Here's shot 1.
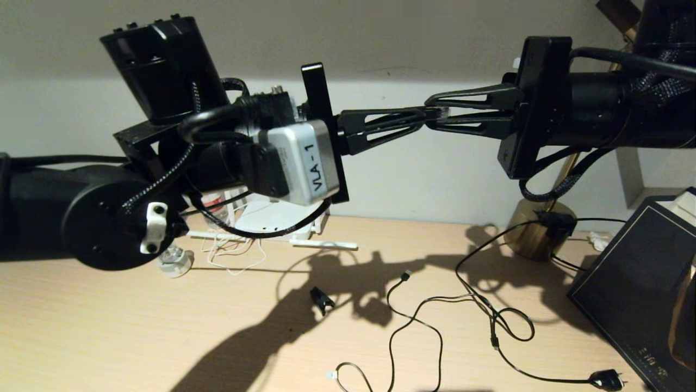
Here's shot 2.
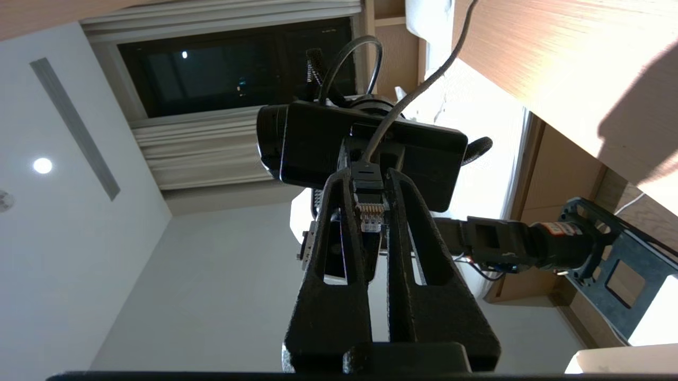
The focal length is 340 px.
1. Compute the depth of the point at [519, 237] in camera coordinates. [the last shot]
2.0 feet.
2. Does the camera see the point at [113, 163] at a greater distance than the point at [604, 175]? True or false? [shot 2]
True.
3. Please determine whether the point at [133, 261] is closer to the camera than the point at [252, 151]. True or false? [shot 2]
True.
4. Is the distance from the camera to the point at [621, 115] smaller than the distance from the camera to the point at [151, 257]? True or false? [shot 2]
True.
